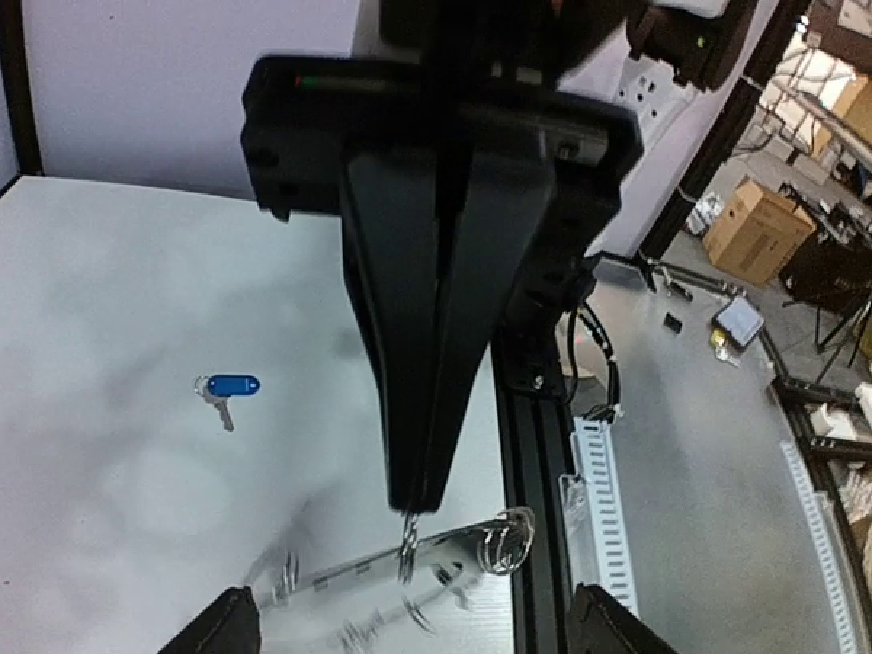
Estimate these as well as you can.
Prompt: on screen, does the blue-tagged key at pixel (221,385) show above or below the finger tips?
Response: above

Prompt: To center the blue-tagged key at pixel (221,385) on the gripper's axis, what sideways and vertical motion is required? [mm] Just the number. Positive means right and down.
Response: -168, 121

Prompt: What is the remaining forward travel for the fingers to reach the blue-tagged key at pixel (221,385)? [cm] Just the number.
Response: 32.8

